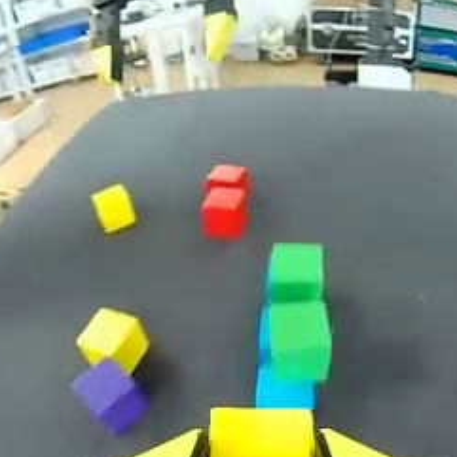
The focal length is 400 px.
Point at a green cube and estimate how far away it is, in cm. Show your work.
Pixel: (298, 327)
Edges: (298, 303), (303, 379)
Size in the image = √((303 − 298)² + (379 − 303)²) = 76 px
Real size ≈ 3.9 cm
Depth = focal length × real size ÷ size in the image = 400 × 3.9 ÷ 76 = 20.5 cm
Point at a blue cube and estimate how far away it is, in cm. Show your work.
Pixel: (274, 393)
Edges: (256, 385), (312, 391)
Size in the image = √((312 − 256)² + (391 − 385)²) = 56 px
Real size ≈ 3.0 cm
Depth = focal length × real size ÷ size in the image = 400 × 3.0 ÷ 56 = 21.4 cm
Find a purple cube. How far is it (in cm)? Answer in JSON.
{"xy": [109, 393], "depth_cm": 20.5}
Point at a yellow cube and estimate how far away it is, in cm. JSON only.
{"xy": [114, 332], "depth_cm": 23.6}
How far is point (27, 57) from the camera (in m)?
3.46
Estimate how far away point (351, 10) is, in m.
2.91
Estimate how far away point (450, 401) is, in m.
0.23
